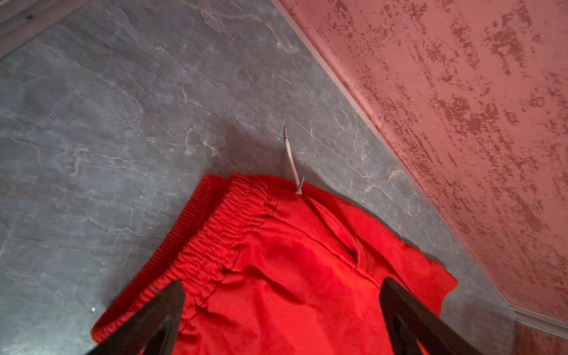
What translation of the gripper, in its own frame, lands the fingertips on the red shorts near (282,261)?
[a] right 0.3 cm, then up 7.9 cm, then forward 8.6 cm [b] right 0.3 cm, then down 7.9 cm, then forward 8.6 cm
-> [b]
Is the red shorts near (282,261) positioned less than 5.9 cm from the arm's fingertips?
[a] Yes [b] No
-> [b]
